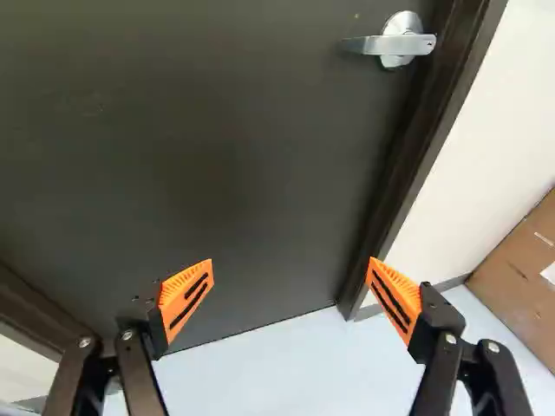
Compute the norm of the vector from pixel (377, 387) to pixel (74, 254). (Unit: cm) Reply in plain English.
A straight line from pixel (377, 387) to pixel (74, 254) would be 102.2 cm long.
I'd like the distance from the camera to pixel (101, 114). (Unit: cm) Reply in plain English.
The camera is separated from pixel (101, 114) by 30.6 cm.
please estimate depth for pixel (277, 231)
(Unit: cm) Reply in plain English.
Along the camera's viewing axis, pixel (277, 231) is 56.8 cm out.
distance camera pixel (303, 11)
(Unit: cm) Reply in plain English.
Measured from the camera, pixel (303, 11) is 29.9 cm away.
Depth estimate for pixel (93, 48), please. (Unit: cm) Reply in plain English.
Pixel (93, 48) appears at a camera distance of 26.0 cm.
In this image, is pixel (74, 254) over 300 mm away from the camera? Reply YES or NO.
YES
